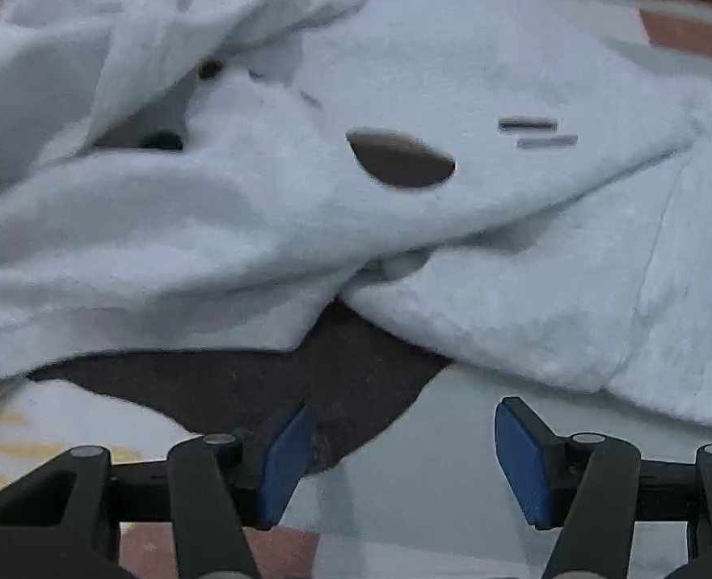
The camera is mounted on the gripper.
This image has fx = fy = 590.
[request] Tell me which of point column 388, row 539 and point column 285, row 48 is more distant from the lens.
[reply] Point column 285, row 48 is farther.
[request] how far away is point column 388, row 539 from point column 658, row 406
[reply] Roughly 96 mm.
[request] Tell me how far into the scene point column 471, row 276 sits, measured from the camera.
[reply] Maybe 215 mm.
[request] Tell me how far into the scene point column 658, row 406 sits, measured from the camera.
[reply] It's 178 mm away.
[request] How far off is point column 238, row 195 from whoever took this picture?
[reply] It's 220 mm away.
